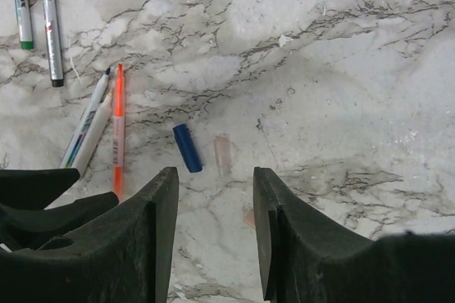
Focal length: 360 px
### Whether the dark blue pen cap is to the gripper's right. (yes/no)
No

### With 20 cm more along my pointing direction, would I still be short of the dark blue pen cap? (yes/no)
No

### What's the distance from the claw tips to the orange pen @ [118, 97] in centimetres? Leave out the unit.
19.0

